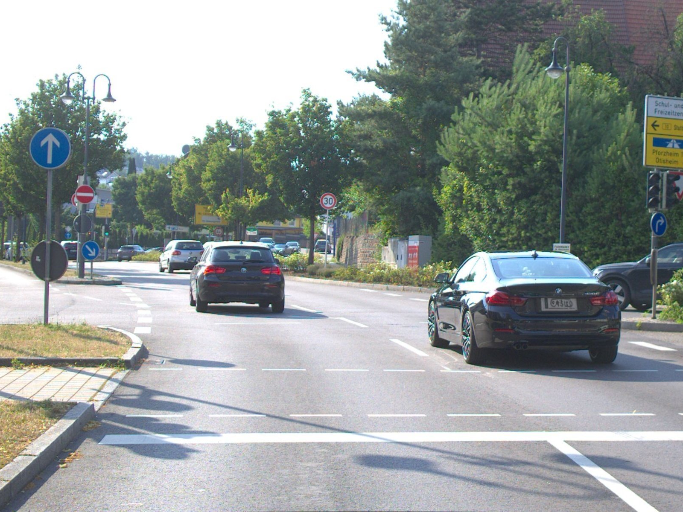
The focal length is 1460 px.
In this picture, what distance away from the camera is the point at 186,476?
9.34 metres

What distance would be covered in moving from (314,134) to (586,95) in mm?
16319

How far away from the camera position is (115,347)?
18.3 metres

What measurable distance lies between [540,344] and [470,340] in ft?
12.4

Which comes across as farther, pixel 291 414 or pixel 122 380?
pixel 122 380

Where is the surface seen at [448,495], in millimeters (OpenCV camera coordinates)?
(632, 1402, 8621)

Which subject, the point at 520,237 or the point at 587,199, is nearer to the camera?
the point at 587,199

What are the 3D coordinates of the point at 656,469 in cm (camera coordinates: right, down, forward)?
(210, 141, 974)

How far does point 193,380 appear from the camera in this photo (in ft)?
50.3

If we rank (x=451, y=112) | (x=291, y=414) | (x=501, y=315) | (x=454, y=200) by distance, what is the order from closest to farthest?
(x=291, y=414)
(x=501, y=315)
(x=454, y=200)
(x=451, y=112)

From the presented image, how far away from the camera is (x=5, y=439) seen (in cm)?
1009

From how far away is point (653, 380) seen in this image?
15.8 meters

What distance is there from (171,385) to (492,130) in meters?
30.4

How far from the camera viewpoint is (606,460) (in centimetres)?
1004

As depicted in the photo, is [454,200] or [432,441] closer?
[432,441]

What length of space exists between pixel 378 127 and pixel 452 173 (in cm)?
454

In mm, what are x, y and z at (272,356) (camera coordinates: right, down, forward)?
(-858, 1253, 18271)

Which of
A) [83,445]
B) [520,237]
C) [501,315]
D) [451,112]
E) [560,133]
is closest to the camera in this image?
[83,445]

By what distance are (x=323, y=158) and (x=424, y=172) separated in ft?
13.2

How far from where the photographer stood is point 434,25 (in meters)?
56.5

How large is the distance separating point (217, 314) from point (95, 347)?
956cm

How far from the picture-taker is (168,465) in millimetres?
9765

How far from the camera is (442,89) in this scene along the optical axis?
183 ft
